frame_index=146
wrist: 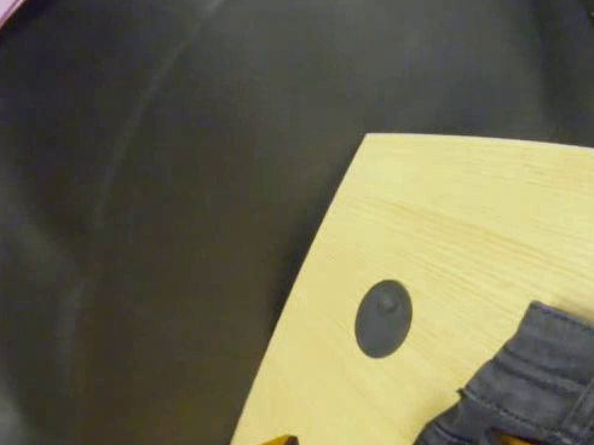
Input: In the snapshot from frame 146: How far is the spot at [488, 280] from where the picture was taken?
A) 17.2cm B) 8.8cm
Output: A
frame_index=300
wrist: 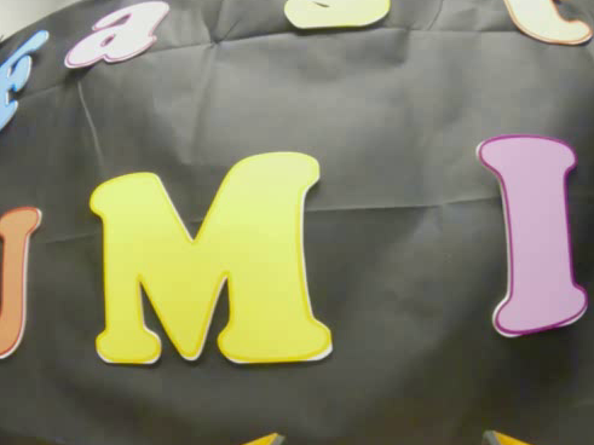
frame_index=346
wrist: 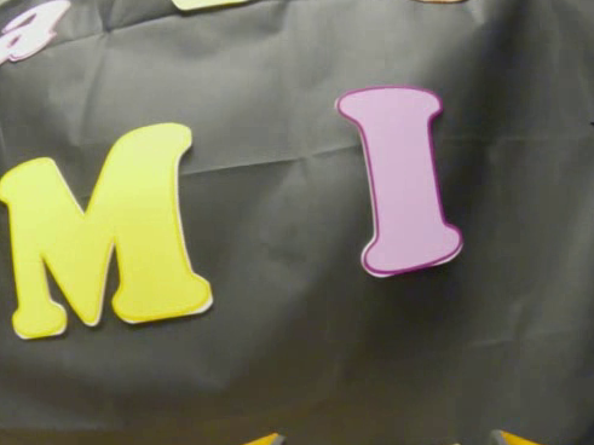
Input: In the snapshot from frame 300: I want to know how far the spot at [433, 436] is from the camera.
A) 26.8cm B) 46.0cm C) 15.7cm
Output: B
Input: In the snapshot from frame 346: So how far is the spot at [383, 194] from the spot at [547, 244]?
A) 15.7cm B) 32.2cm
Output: B
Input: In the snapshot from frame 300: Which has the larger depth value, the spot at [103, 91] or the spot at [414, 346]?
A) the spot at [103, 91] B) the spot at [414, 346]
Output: A
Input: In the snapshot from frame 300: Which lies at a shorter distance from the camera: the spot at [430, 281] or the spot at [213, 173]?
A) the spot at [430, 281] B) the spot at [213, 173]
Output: A
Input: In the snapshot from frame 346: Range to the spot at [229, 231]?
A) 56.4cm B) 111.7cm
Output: A
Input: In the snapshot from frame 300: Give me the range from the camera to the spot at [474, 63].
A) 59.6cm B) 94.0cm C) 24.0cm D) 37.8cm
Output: A
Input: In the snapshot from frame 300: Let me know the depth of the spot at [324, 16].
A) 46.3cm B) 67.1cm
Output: B
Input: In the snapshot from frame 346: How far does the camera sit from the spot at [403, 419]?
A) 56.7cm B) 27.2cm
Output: A
